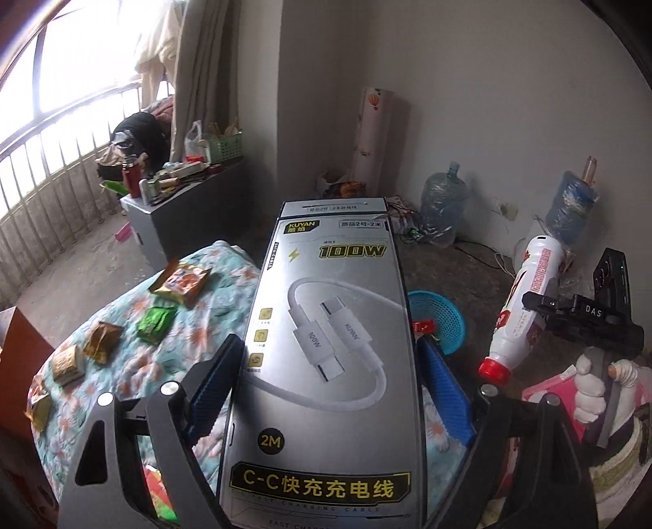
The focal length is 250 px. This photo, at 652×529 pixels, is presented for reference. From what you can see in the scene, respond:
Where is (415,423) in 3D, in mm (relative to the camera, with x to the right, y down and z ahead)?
(32, 53, 74)

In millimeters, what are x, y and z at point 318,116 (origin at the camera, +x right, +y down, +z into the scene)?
(-48, -934, 1276)

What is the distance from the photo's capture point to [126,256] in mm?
1158

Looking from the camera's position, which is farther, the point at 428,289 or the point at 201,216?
the point at 428,289

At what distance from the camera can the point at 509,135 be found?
97.9 cm

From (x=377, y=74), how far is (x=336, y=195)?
2.718ft

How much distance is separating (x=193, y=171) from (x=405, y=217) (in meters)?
1.16

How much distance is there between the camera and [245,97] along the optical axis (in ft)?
3.33

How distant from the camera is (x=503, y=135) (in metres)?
1.00

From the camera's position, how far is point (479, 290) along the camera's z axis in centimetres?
114.5

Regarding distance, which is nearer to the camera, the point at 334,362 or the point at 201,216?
the point at 334,362

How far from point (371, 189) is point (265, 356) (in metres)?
1.50

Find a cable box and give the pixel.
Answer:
[330, 346]

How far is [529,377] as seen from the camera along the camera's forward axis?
77.5 centimetres

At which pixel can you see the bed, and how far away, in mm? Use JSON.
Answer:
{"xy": [211, 325], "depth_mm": 335}

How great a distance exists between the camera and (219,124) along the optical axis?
3.582ft

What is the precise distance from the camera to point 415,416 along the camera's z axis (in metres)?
0.08

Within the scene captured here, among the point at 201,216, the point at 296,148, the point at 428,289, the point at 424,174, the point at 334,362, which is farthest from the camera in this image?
the point at 424,174

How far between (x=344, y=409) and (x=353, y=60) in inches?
68.21
